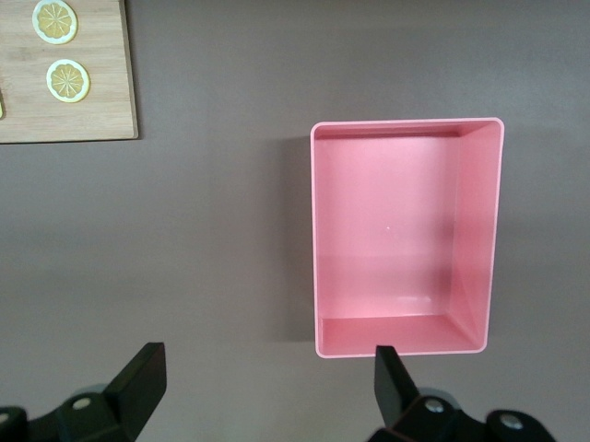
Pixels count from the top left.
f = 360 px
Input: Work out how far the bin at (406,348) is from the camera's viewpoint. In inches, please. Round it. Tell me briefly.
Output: Looks like 20 inches.
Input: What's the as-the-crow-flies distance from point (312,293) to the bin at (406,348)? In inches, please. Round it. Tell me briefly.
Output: Looks like 7 inches.
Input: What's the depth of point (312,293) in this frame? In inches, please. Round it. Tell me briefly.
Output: Looks like 23 inches.
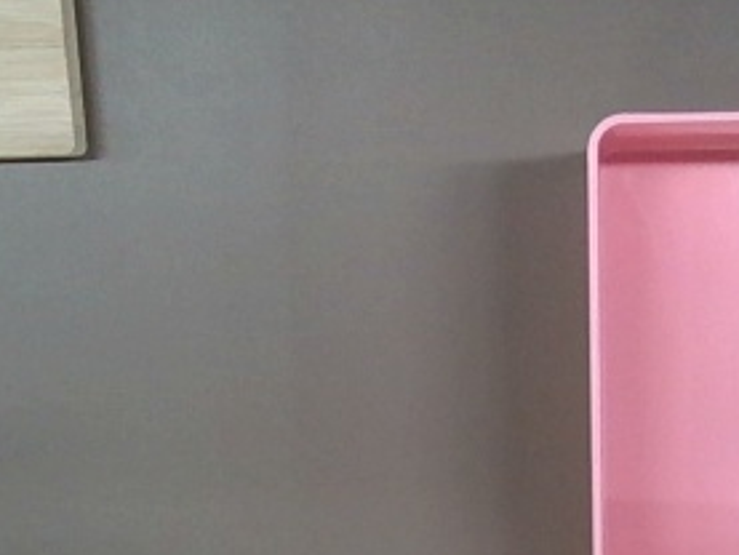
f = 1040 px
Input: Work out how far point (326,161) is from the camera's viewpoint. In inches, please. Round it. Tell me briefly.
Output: Looks like 22 inches.
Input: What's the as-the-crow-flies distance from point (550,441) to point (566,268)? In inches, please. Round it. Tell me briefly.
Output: Looks like 4 inches.
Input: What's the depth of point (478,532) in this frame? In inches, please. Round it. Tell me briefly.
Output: Looks like 22 inches.
